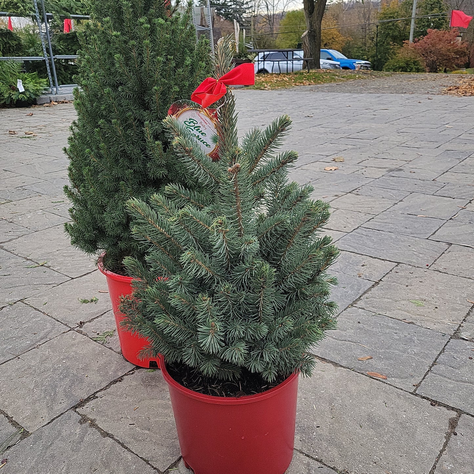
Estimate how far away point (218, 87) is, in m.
1.562
